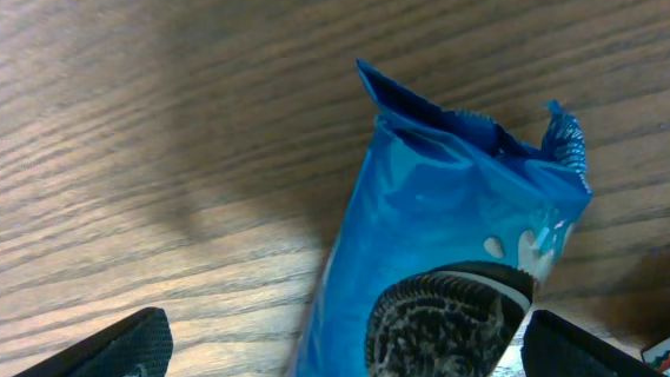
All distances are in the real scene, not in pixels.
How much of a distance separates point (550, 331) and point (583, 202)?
0.110 ft

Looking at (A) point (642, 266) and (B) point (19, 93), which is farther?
(B) point (19, 93)

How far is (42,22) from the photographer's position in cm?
12.0

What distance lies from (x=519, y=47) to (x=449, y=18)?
1.9 cm

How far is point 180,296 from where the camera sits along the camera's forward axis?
0.429ft

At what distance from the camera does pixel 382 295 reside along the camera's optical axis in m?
0.07

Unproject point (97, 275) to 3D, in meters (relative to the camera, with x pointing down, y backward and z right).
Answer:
(0.031, -0.136, -0.084)

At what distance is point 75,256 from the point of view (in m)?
0.14

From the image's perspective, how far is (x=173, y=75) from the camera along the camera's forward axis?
0.12m

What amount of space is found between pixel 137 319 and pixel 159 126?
6.0 cm

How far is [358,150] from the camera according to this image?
4.23 inches

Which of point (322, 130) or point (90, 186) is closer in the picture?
point (322, 130)

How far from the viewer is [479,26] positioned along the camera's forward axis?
0.312 ft

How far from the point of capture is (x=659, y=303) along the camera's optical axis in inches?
3.90

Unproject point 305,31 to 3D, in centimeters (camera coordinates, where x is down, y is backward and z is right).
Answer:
(-4.3, -10.4, -0.8)

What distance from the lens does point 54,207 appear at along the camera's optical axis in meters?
0.13

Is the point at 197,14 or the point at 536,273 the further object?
the point at 197,14

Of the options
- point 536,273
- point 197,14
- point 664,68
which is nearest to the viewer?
point 536,273

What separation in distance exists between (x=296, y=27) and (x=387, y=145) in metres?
0.06

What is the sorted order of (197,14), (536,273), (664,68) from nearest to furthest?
(536,273), (664,68), (197,14)

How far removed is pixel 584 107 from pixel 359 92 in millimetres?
57

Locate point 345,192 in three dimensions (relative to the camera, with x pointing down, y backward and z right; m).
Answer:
(0.001, -0.111, 0.003)

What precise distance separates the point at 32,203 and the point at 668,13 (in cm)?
19.5
